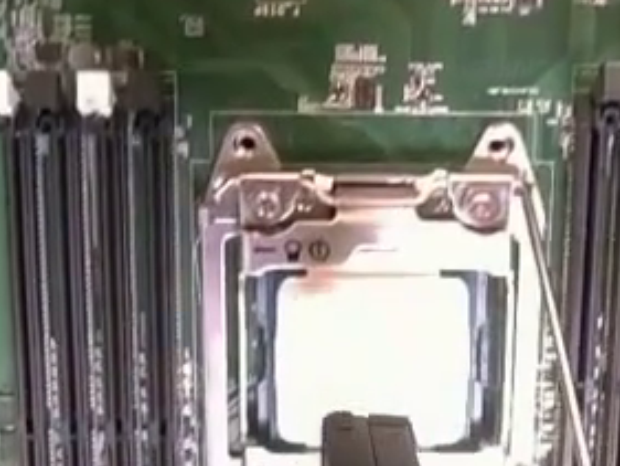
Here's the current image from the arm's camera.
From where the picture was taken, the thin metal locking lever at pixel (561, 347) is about 199 mm away.
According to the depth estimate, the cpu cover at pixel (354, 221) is 188 mm from the camera.
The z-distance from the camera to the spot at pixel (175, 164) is 191 mm.
